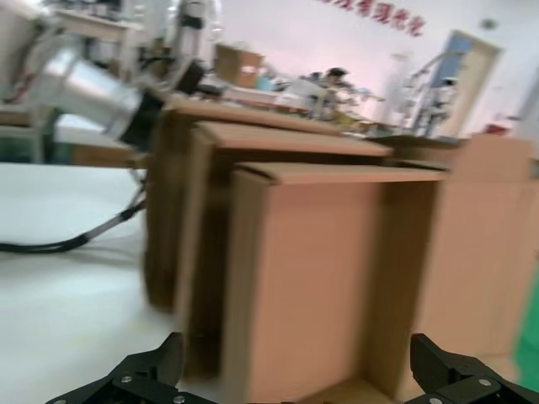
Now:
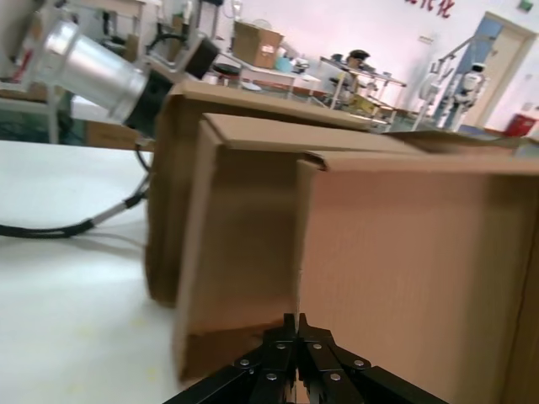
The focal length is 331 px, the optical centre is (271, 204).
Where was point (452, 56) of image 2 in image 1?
[425, 72]
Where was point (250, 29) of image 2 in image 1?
[230, 50]
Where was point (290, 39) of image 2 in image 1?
[271, 60]
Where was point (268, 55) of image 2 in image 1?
[249, 75]
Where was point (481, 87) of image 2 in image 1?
[455, 99]
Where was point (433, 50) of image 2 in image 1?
[406, 66]
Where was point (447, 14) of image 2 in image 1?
[416, 33]
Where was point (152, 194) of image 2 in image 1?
[149, 202]
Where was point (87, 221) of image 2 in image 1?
[82, 236]
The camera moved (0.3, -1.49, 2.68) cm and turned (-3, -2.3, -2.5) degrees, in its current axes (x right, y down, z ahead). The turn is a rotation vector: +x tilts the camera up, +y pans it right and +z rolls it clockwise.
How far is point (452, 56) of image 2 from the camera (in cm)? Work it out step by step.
In image 1: (425, 72)
Lens distortion: small
Corrected for the turn = (425, 72) rotated by (3, 2.3, 2.5) degrees = (451, 56)
Shift in x = 451 - 452 = -1 px, too small to triangulate
Depth by eye ≈ 571.5 cm
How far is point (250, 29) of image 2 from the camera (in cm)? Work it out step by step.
In image 1: (230, 50)
Lens distortion: small
Corrected for the turn = (230, 50) rotated by (3, 2.3, 2.5) degrees = (250, 28)
Shift in y = 28 - 29 = -1 px, too small to triangulate
Depth by eye ≈ 256.4 cm
